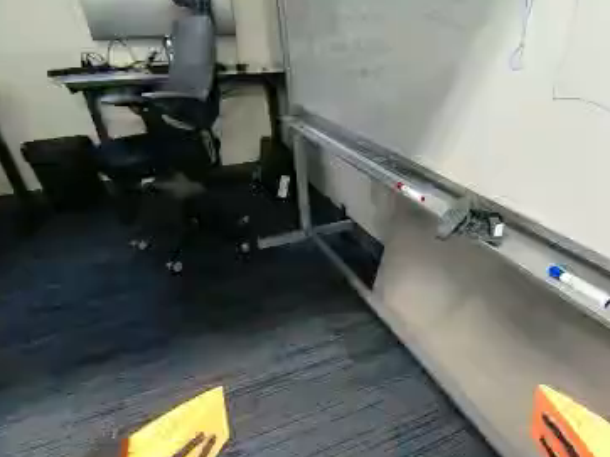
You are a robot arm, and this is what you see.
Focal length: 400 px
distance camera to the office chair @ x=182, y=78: 212 centimetres.
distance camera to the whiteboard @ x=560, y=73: 63 centimetres.
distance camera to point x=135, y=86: 291 centimetres.
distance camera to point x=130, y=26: 283 centimetres.
